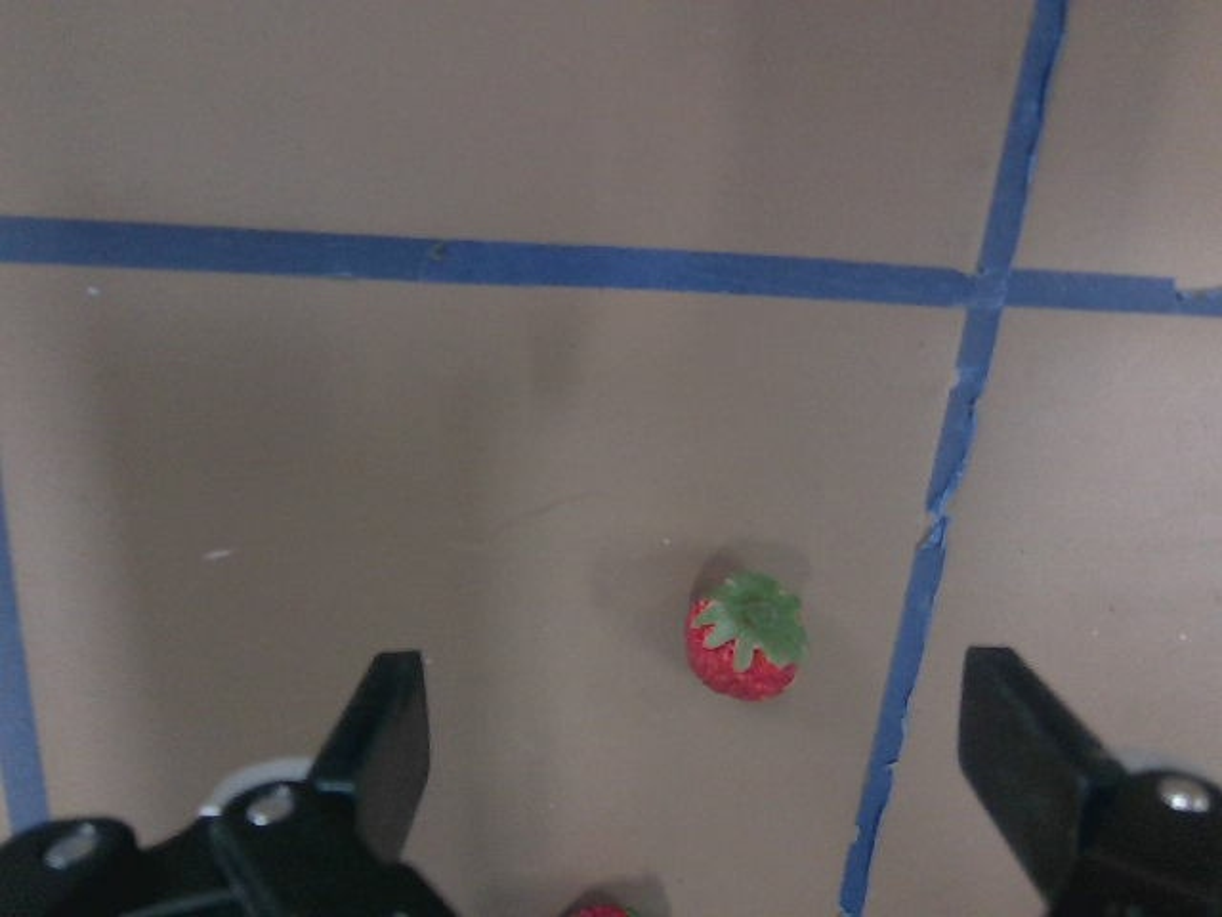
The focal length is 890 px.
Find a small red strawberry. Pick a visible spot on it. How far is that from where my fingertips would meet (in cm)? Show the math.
Where the fingertips would meet: pixel (690, 672), depth ≈ 15.9 cm
Small red strawberry: pixel (745, 631), depth ≈ 21.7 cm
Ahead = object depth − fingertip depth = 21.7 − 15.9 = 5.8 cm
Right of the fingertips ≈ 1.7 cm
Down from the fingertips ≈ 0.4 cm
Total distance = √(ahead² + right² + down²) = √(5.8² + 1.7² + 0.4²) = 6.1 cm
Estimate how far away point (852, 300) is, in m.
0.22
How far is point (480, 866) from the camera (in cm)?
26.2
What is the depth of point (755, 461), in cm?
23.3
